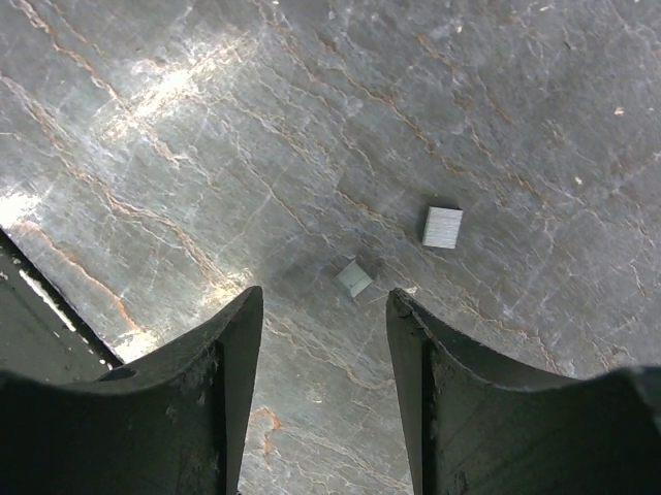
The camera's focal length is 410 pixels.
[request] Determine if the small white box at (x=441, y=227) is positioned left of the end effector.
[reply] no
